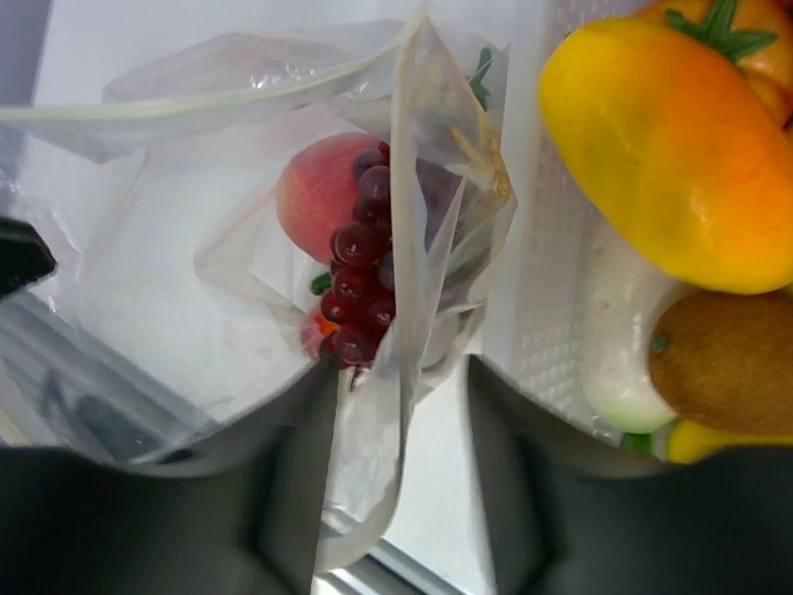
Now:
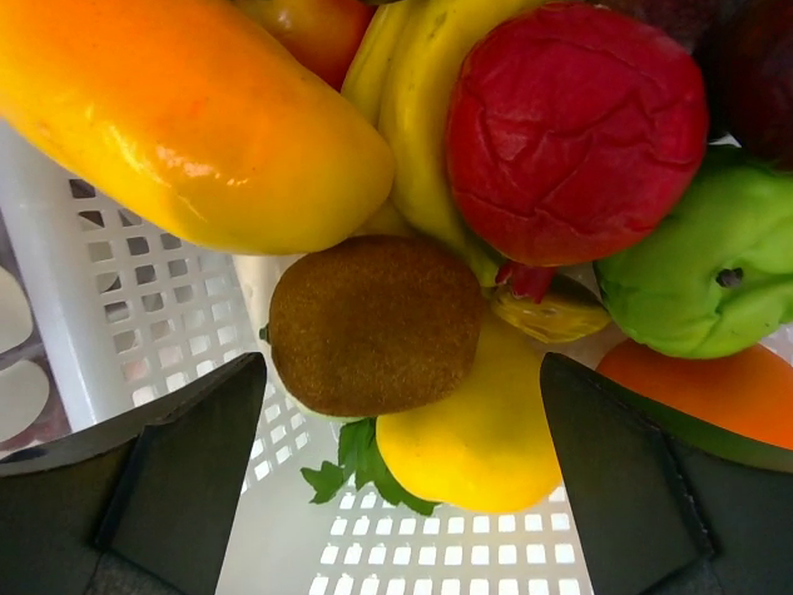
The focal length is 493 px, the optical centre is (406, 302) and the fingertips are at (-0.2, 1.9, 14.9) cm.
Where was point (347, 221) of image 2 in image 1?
[791, 278]
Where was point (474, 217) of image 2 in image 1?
out of view
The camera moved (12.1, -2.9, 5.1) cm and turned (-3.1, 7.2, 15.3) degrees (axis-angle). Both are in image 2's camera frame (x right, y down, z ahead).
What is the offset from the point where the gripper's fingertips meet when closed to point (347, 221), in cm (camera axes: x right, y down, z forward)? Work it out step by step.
In image 1: (791, 278)
Lens distortion: small
Without the rotation = (791, 278) rotated by (3.1, -7.2, -15.3) degrees = (682, 169)
Parallax in x = 682 - 347 = 335 px
Pixels from centre = 682 - 406 = 276 px
Depth = (focal length * move right - pixels from centre * move ahead) / parallax = (493 * 12.1 - 276 * 5.1) / 335 = (5965.3 - 1407.6) / 335 = 4557.7 / 335 = 13.6 cm
Right of the camera = (x - centre x) * depth / focal length = (347 - 406) * 13.6 / 493 = -1.6 cm
Down from the camera = (y - centre y) * depth / focal length = (221 - 302) * 13.6 / 493 = -2.2 cm
From the fingertips = (right, down, depth) - fingertips = (-1.6, -2.2, 13.6) - (-0.2, 1.9, 14.9) = (-1.4, -4.1, -1.3) cm
Between the fingers? no
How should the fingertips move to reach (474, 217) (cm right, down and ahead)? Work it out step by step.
In image 1: out of view, so can't triangulate
Depth by eye: about 13.0 cm
Right of the camera = (x - centre x) * depth / focal length = (474 - 406) * 13.0 / 493 = 1.8 cm
Down from the camera = (y - centre y) * depth / focal length = (217 - 302) * 13.0 / 493 = -2.2 cm
From the fingertips = (right, down, depth) - fingertips = (1.8, -2.2, 13.0) - (-0.2, 1.9, 14.9) = (2.0, -4.1, -1.9) cm
Between the fingers? no
